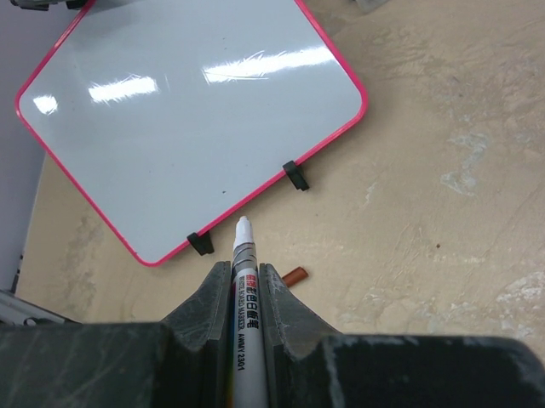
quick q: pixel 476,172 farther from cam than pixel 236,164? No
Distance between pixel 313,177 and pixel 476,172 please 15.9 centimetres
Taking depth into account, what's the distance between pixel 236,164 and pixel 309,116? 9.6 centimetres
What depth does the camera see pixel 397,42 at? 40.2 centimetres
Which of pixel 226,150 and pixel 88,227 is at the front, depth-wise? Pixel 226,150
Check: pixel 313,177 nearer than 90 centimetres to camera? Yes
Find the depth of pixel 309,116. 38.8 centimetres
